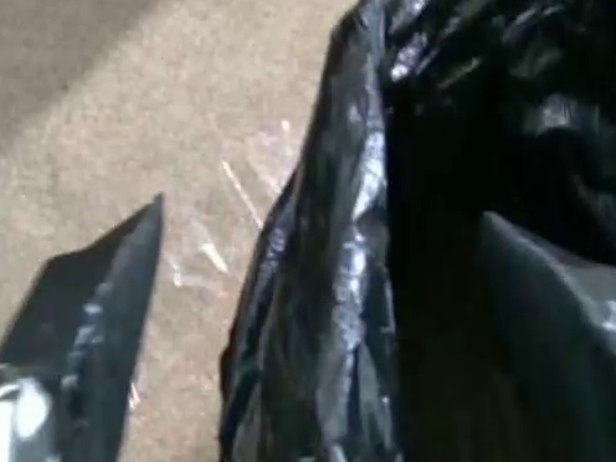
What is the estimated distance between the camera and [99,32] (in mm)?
526

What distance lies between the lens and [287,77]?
0.565m

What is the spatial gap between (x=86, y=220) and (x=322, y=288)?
374 millimetres

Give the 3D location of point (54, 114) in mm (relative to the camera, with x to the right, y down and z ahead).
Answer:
(-205, -70, 477)

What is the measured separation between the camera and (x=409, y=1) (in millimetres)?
158

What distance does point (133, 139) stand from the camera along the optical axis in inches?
19.25

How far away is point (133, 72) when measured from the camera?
0.518 m

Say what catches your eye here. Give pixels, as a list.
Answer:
- black bag liner (571, 92)

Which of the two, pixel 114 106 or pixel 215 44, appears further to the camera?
pixel 215 44

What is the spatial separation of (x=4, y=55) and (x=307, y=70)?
0.868 ft

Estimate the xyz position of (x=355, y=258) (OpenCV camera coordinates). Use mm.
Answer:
(8, 4, 111)

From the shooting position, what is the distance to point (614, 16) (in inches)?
8.07

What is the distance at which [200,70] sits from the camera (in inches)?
21.27

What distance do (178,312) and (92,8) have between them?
240mm

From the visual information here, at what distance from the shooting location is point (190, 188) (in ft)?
1.588
